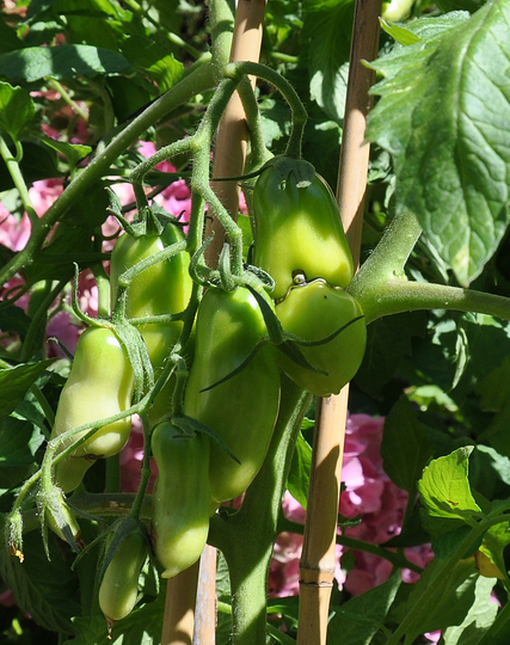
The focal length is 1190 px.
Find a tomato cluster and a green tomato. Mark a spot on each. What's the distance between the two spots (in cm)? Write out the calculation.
Tomato cluster: at (221, 366), depth ≈ 46.7 cm
Green tomato: at (239, 392), depth ≈ 46.7 cm
Difference in the image plane ≈ 1.2 cm
Depth difference = 46.7 - 46.7 = 0.0 cm
Distance = sqrt(difference in the image plane^2 + depth difference^2) = sqrt(1.2^2 + 0.0^2) = 1.2 cm
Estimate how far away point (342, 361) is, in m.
0.474
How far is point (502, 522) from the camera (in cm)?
56.9
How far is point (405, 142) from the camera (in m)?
0.426
